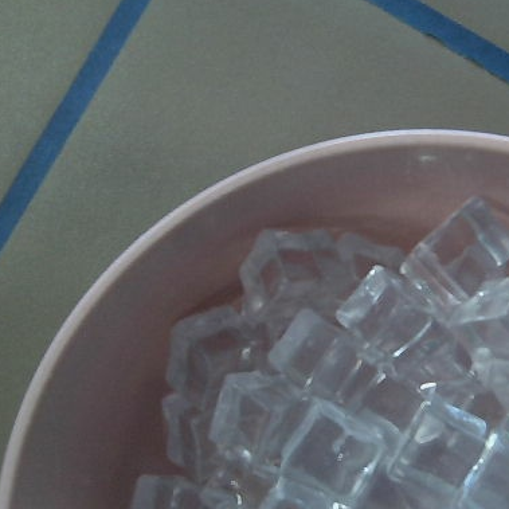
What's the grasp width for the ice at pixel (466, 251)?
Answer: 2.0 cm
